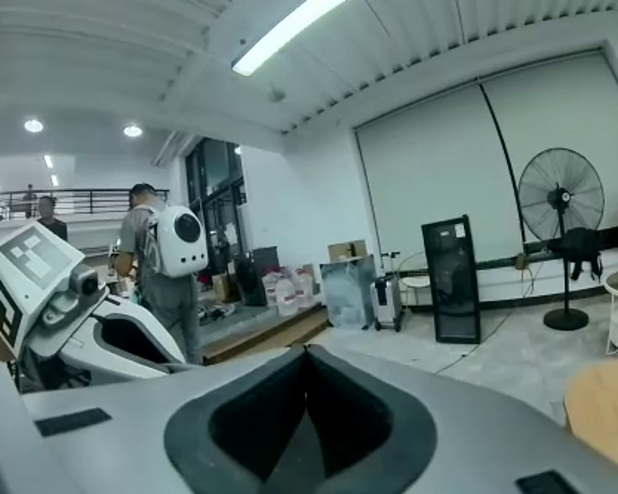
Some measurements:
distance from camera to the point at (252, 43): 1.31 m
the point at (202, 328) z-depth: 2.53 m
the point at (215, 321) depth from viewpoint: 2.77 m
